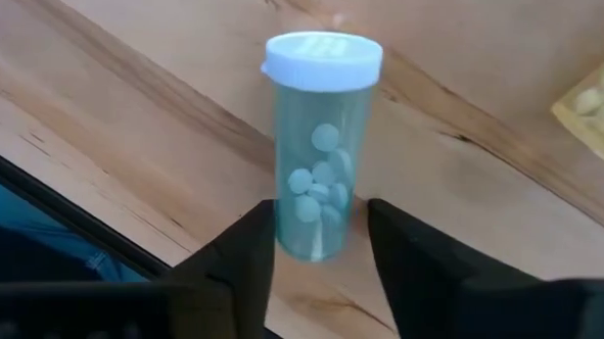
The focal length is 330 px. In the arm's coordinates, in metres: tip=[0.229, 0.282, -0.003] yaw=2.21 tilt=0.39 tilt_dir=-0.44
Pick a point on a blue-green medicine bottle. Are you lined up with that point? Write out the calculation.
Blue-green medicine bottle: at (321, 155)
Where the gripper would land: (328, 211)
Error right in the image ≈ -0.001 m
Error up in the image ≈ 0.026 m
Image right, in the arm's axes = (cos(yaw), sin(yaw)) = (cos(2.21), sin(2.21)) = (-0.597, 0.803)
Image up, in the arm's axes = (-sin(yaw), cos(yaw)) = (-0.803, -0.597)
Move = error right * image right + error up * image up = -0.001 * (-0.597, 0.803) + 0.026 * (-0.803, -0.597) = (-0.020, -0.016) m
New position = tip + move = (0.229, 0.282) + (-0.020, -0.016) = (0.209, 0.266) m
Length of the move = sqrt((-0.020)^2 + (-0.016)^2) = 0.026 m
Lined up (within 0.02 m)? 0.026 >= 0.02, so no
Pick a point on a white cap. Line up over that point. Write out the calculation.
White cap: at (323, 57)
Where the gripper would land: (328, 211)
Error right in the image ≈ -0.001 m
Error up in the image ≈ 0.053 m
Image right, in the arm's axes = (cos(yaw), sin(yaw)) = (cos(2.21), sin(2.21)) = (-0.597, 0.803)
Image up, in the arm's axes = (-sin(yaw), cos(yaw)) = (-0.803, -0.597)
Move = error right * image right + error up * image up = -0.001 * (-0.597, 0.803) + 0.053 * (-0.803, -0.597) = (-0.042, -0.032) m
New position = tip + move = (0.229, 0.282) + (-0.042, -0.032) = (0.187, 0.250) m
Length of the move = sqrt((-0.042)^2 + (-0.032)^2) = 0.053 m
Lined up to begin with (within 0.02 m)? 0.053 >= 0.02, so no
